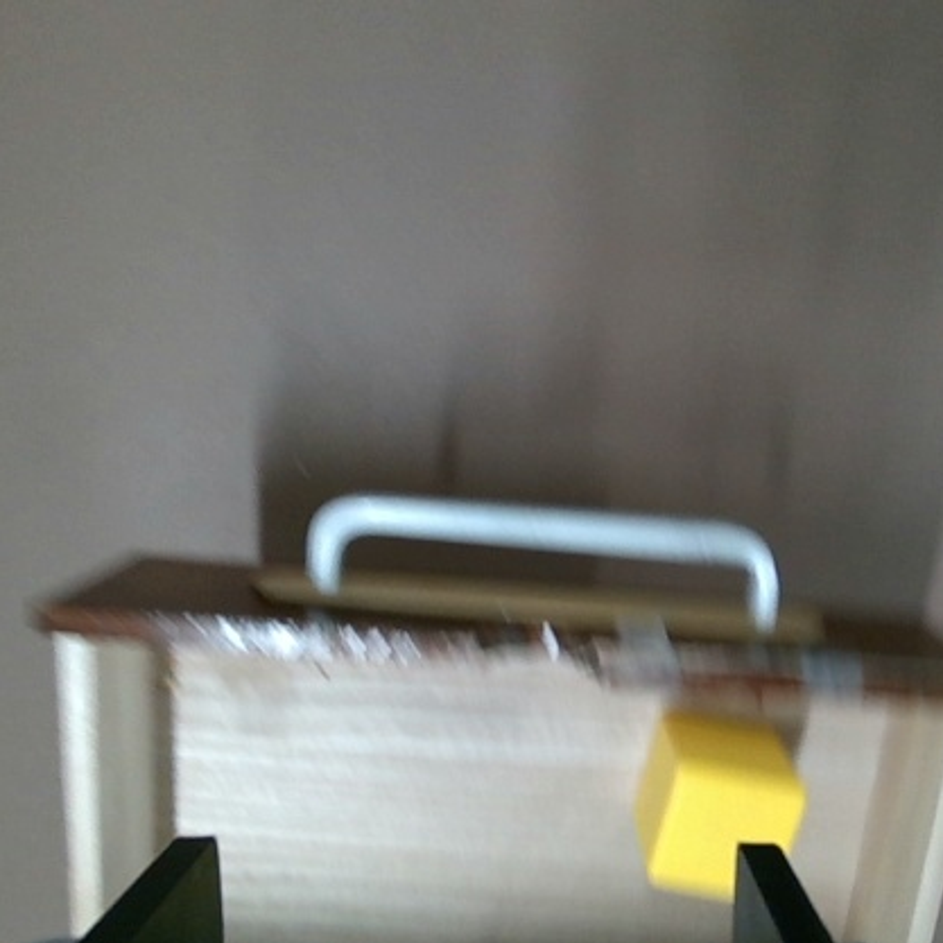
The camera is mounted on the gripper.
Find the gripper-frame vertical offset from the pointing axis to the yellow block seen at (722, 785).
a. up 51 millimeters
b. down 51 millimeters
b.

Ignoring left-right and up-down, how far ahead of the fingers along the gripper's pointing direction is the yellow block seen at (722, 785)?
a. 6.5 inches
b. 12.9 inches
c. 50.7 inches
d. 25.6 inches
a.

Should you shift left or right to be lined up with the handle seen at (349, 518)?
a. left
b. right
a.

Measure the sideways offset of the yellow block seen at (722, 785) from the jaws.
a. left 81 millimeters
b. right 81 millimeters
b.

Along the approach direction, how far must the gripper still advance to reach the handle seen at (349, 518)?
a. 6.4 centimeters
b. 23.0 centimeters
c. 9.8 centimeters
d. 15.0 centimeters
d.

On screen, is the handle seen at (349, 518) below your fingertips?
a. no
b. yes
a.

